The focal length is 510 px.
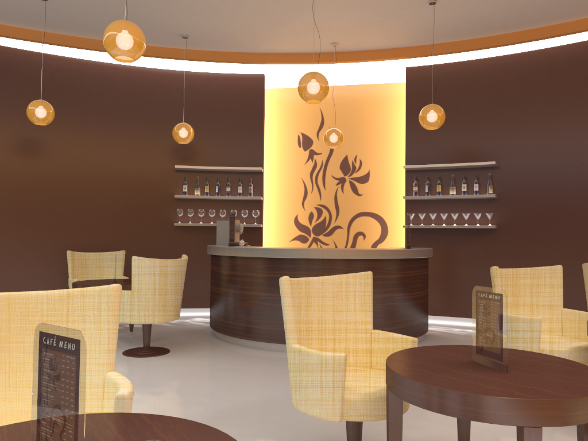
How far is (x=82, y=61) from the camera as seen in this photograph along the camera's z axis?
7.48 m

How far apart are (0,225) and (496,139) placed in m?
6.94

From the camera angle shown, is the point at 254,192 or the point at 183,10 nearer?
the point at 183,10

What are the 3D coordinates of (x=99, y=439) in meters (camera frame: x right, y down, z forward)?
(-0.51, 0.58, 1.34)

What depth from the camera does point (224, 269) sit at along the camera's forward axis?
589 cm

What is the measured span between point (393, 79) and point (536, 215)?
3.26 metres

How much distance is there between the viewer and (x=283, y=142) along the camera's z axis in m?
8.78

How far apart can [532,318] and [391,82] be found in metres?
5.99

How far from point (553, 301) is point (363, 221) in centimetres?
452

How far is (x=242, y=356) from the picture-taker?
5188mm

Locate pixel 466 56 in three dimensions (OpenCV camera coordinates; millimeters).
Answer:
(2511, -2386, 7410)

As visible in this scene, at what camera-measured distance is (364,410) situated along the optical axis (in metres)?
2.41

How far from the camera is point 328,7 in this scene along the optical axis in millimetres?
6149

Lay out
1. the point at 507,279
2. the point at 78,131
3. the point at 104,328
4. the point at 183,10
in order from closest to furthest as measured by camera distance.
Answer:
the point at 104,328
the point at 507,279
the point at 183,10
the point at 78,131

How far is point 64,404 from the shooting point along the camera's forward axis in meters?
1.10

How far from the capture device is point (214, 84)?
803 cm

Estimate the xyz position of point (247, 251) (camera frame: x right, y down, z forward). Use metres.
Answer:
(-0.51, 0.34, 5.55)

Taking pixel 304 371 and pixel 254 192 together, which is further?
pixel 254 192

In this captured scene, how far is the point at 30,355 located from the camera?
2.03 m

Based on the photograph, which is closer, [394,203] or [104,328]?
[104,328]

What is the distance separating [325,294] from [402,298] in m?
2.82

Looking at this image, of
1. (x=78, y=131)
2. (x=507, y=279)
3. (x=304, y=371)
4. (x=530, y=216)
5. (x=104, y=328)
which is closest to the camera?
(x=104, y=328)

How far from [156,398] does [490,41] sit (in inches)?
243
